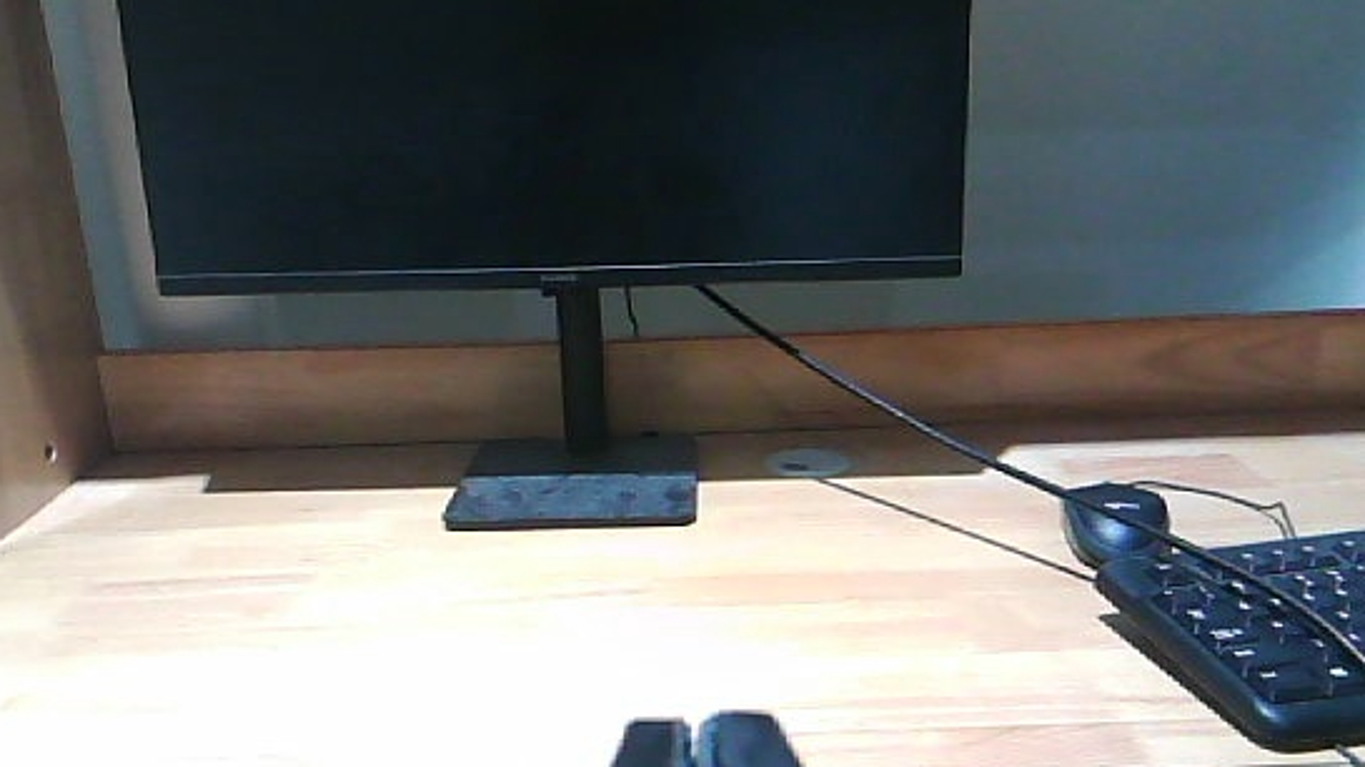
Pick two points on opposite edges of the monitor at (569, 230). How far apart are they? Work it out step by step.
True size ≈ 54.7 cm
Opposite edges: (151, 230), (960, 230)
Size in pixels = 960 − 151 = 809 px
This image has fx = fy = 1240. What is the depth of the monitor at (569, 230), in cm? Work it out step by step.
Distance from the camera = focal length × true size ÷ size in pixels = 1240 × 54.7 ÷ 809 = 83.8 cm
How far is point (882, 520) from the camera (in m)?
0.839
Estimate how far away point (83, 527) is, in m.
0.852
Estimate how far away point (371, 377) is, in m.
1.009
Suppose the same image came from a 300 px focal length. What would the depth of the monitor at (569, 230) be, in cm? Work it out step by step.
Distance from the camera = focal length × true size ÷ size in pixels = 300 × 54.7 ÷ 809 = 20.3 cm
